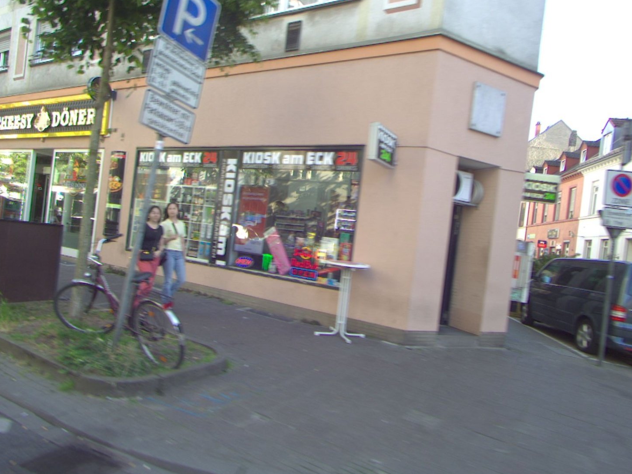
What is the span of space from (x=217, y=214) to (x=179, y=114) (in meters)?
4.46

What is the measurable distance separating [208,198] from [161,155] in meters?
1.80

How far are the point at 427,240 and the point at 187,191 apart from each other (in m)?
5.35

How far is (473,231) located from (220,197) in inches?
188

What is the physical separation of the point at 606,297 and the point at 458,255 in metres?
3.09

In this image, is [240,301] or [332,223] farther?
[332,223]

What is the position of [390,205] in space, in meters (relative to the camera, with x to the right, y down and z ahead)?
(1.15, -0.47, 6.65)

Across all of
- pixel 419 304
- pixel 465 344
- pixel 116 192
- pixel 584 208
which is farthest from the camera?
pixel 584 208

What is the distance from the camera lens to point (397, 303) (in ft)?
21.3

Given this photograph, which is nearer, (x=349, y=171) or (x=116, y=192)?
(x=349, y=171)

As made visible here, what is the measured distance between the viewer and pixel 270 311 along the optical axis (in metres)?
7.69

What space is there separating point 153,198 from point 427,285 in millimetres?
6311

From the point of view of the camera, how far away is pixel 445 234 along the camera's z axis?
661 cm

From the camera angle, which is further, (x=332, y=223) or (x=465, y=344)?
(x=332, y=223)

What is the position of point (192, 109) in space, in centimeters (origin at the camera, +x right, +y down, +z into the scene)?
(-121, -120, 424)

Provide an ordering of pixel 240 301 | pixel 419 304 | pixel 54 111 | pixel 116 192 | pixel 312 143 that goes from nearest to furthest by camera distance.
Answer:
1. pixel 419 304
2. pixel 312 143
3. pixel 240 301
4. pixel 116 192
5. pixel 54 111

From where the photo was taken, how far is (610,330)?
794 cm

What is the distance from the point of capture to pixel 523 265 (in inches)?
289

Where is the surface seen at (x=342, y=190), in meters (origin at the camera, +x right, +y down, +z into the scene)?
(0.79, -1.34, 13.02)

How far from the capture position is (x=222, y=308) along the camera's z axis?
24.8 ft

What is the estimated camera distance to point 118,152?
10.1 meters

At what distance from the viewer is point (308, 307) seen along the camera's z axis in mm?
7308

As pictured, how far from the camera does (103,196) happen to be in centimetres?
1051
